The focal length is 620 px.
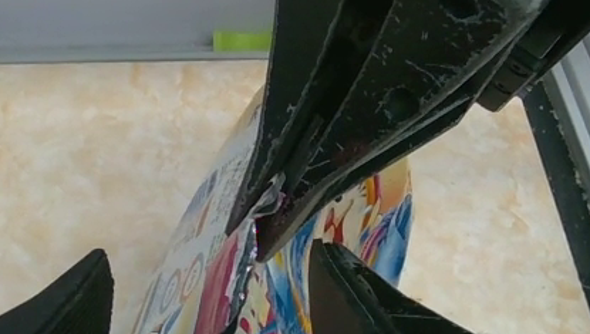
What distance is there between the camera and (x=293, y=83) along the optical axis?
15.0cm

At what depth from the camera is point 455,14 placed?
4.32 inches

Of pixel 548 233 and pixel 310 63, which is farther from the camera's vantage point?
pixel 548 233

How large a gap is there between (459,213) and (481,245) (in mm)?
32

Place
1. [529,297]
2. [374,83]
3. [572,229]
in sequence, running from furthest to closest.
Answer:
[572,229] > [529,297] > [374,83]

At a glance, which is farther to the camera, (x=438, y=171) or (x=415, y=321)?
(x=438, y=171)

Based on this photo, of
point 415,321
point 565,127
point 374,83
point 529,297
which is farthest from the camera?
point 565,127

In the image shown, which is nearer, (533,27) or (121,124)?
(533,27)

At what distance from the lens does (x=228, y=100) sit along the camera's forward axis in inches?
23.24

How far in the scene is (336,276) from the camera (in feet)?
0.419

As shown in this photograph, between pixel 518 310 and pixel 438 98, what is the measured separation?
405mm

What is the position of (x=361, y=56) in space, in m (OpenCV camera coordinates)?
(0.014, -0.025, 0.141)

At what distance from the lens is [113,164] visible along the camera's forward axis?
53.9 cm

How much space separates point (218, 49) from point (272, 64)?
1.730 feet

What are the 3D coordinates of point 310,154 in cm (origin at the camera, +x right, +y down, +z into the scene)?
(0.3, -0.3, 16.0)

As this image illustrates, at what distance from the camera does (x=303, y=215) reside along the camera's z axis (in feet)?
0.569

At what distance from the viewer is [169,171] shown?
0.540 metres

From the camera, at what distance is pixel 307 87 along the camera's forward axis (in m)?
0.149

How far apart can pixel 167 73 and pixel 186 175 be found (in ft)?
0.412

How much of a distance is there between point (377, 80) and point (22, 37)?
0.631 metres

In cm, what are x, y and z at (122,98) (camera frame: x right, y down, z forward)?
(-16.8, -6.7, 58.4)

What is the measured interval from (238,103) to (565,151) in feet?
0.999

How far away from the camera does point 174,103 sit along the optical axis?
585mm
